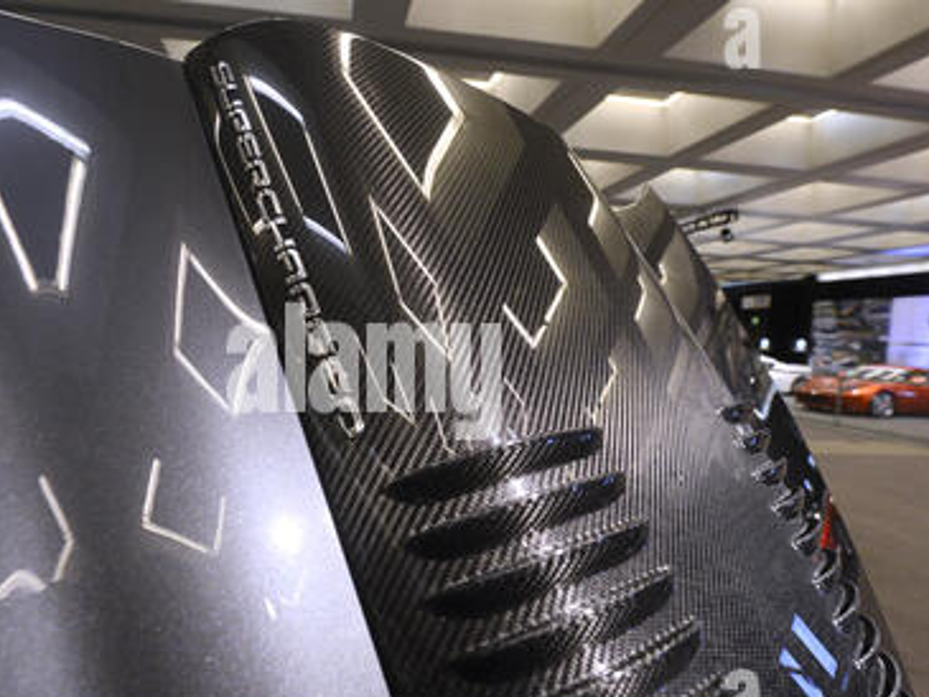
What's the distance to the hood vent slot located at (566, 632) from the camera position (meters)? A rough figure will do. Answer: approx. 0.52 m
